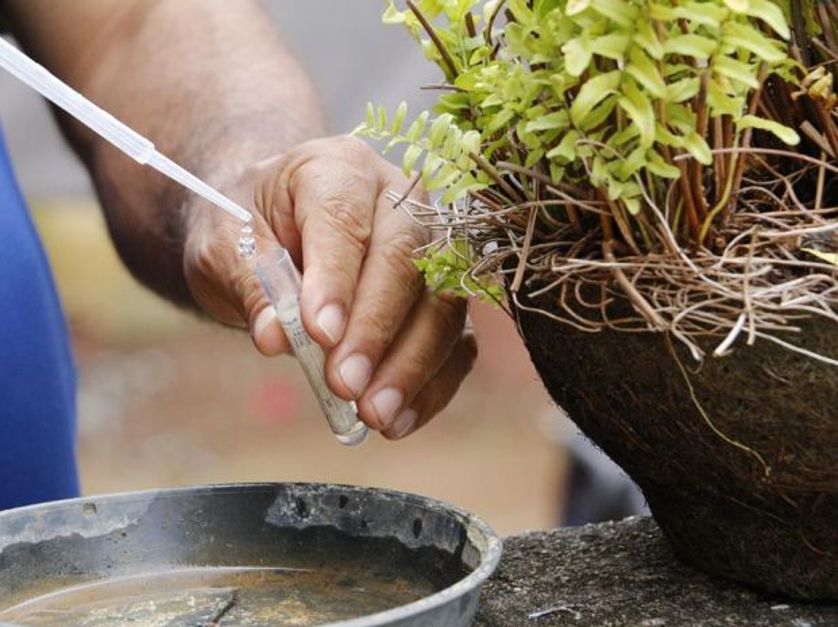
How long is the glass test tube, as best you can tell? Give it in centimetres. Just the number. -> 7.6
Estimate how far from the lens the glass test tube is. Give it in centimetres. Just the number. -> 67.8
In this picture, how far from the camera is the pipette held in hand @ [95, 116]? Give it in centimetres. Just the number. -> 65.3
